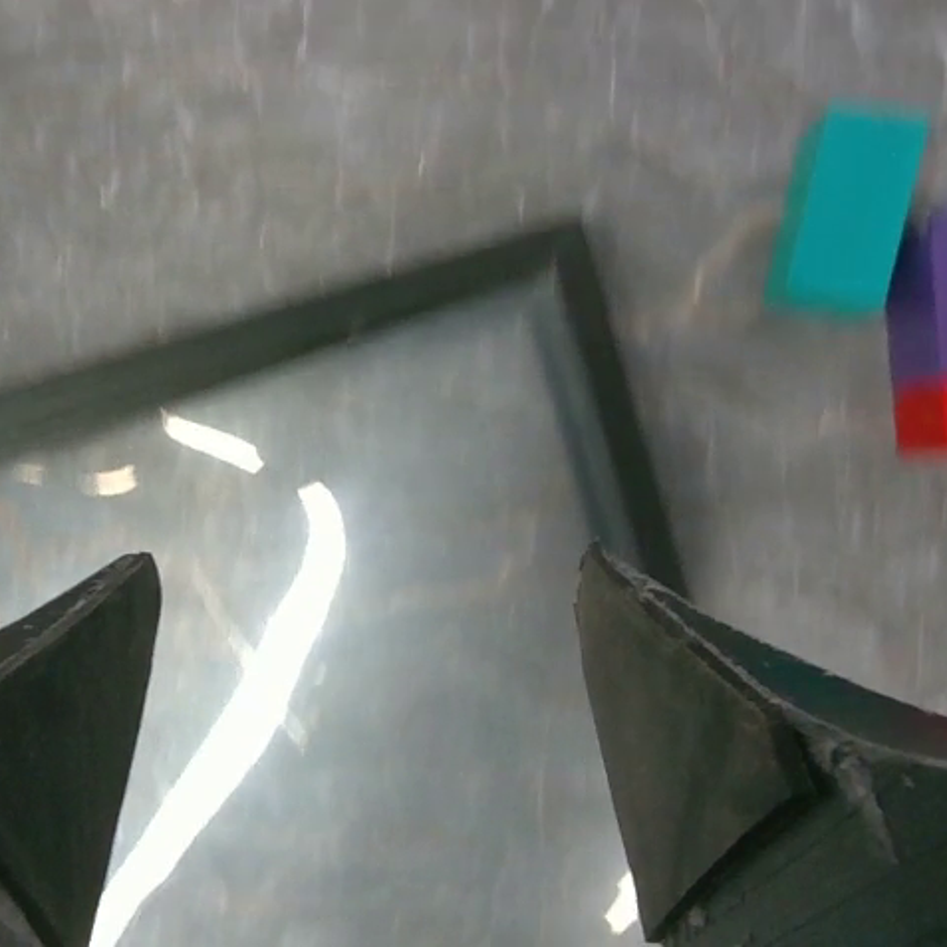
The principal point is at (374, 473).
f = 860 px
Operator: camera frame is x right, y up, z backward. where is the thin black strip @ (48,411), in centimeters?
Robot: (-11.1, 2.1, -29.2)
